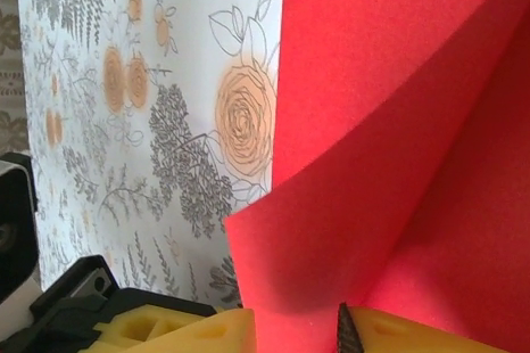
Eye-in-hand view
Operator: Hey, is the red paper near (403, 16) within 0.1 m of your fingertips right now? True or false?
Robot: true
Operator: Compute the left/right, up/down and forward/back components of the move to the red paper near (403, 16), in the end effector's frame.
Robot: 0.024 m to the right, 0.058 m up, 0.036 m forward
